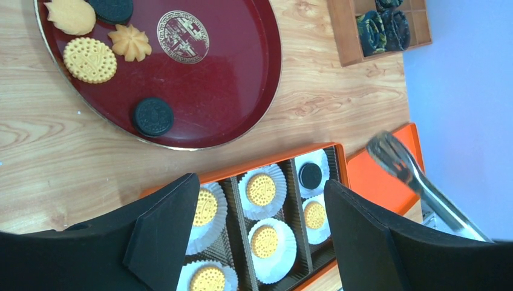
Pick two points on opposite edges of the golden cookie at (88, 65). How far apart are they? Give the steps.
True size ≈ 4.7 cm
Edge pixels: (84, 81), (95, 40)
Size in the image = √((95 - 84)² + (81 - 40)²) = 42 px
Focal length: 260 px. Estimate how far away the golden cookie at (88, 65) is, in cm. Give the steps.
Depth = focal length × true size / size in the image = 260 × 4.7 / 42 = 29.1 cm
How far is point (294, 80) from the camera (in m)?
0.466
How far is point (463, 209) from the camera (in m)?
0.727
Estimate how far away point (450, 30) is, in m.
0.658
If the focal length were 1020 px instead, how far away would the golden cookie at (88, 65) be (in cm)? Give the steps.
Depth = focal length × true size / size in the image = 1020 × 4.7 / 42 = 114.1 cm
